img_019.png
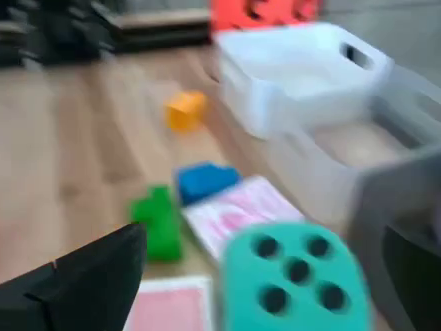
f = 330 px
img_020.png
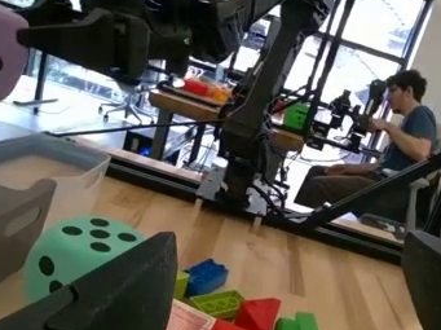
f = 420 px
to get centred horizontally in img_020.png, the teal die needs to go right.
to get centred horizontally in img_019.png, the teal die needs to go left.
